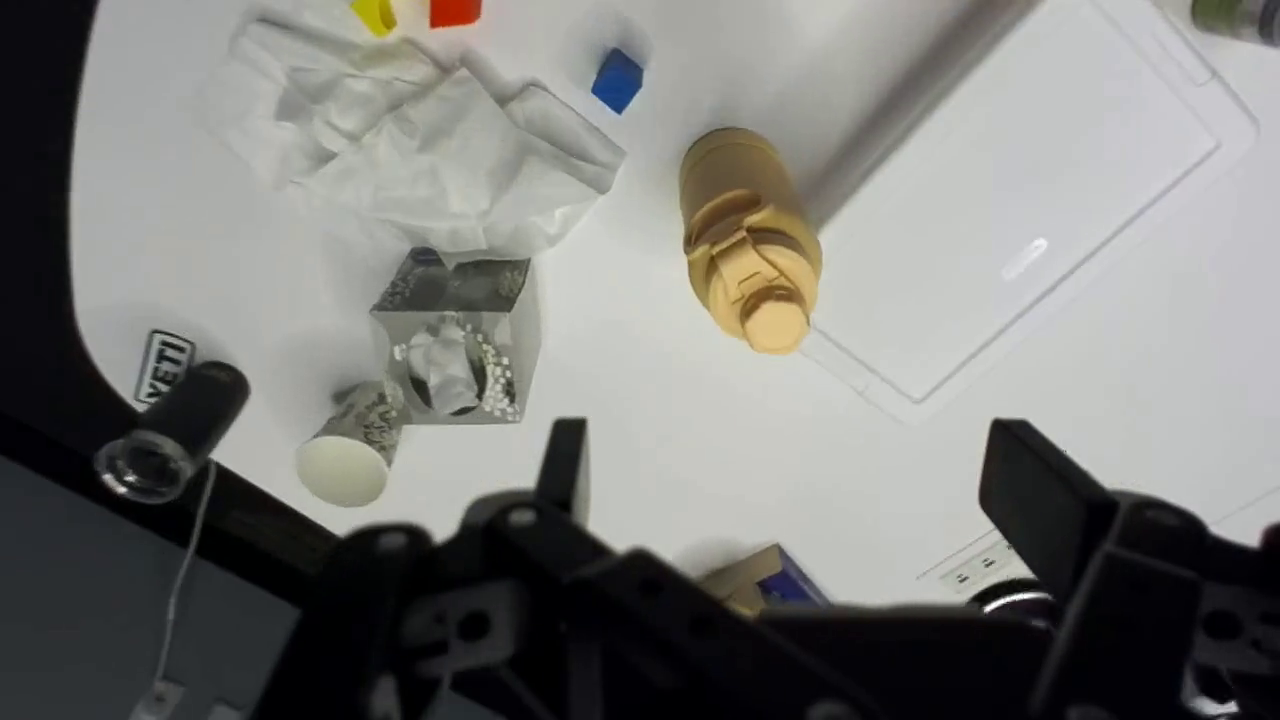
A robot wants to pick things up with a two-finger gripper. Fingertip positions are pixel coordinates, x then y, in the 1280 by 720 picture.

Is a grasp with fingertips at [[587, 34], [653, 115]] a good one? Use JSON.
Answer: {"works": true}

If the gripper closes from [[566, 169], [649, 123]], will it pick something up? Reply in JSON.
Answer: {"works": false, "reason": "misses"}

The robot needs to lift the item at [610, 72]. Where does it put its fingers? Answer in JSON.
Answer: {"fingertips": [[590, 58], [645, 99]]}

